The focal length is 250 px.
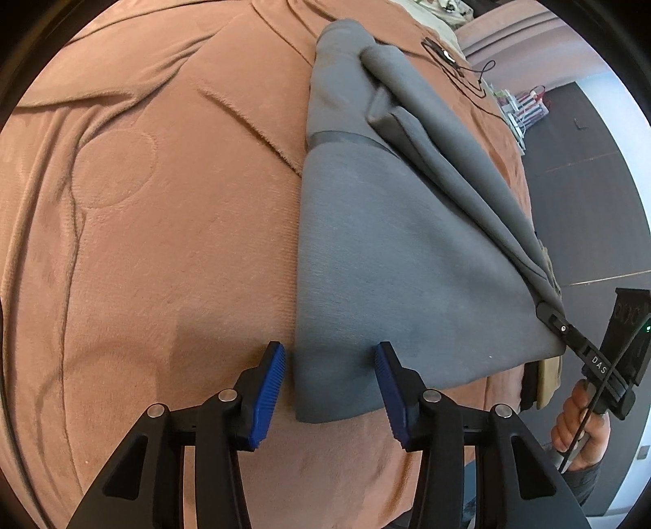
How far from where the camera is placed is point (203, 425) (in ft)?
0.20

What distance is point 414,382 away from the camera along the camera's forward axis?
0.286 ft

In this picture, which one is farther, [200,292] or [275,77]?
[275,77]

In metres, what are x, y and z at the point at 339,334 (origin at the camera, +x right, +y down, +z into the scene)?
(0.007, 0.028, 0.127)

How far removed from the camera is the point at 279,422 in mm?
119

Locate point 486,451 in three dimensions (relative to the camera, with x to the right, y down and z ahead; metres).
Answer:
(0.053, 0.057, 0.056)

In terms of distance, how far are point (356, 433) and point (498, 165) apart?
0.56 m

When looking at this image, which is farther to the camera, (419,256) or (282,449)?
(419,256)

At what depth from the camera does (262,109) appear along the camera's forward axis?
14.4 cm

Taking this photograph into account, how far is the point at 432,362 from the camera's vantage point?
0.524 feet

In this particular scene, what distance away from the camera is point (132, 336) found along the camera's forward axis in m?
0.09

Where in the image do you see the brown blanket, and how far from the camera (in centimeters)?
(163, 244), 10.3 centimeters

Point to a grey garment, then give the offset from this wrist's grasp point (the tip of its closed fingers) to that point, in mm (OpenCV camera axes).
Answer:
(387, 265), offset (36, -44, 13)

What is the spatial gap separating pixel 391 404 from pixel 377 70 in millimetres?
258

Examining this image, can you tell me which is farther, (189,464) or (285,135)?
(285,135)

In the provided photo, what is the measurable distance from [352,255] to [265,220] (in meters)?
0.05

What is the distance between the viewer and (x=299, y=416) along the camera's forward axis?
0.12m

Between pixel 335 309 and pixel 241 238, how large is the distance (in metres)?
0.06

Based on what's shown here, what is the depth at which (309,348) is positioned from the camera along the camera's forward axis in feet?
0.40
